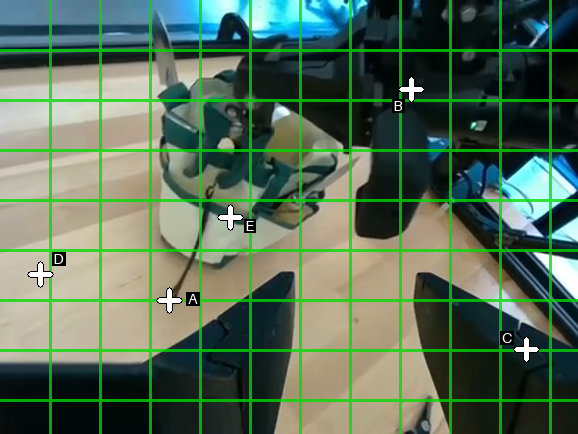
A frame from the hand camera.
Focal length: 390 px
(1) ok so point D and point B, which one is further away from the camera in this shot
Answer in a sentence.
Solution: Comparing point B and point D, the more distant object is point D.
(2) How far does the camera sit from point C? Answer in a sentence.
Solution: Point C sits 6.1 centimeters from the camera.
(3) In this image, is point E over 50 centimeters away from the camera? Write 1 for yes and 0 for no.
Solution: 0
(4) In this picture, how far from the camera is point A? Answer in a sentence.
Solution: The depth at point A is 39.3 centimeters.
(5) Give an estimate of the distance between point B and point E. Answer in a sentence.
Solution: The real-world distance between point B and point E is approximately 20.7 centimeters.
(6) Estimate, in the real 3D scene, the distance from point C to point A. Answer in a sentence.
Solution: As the crow flies, point C to point A is 37.3 centimeters.
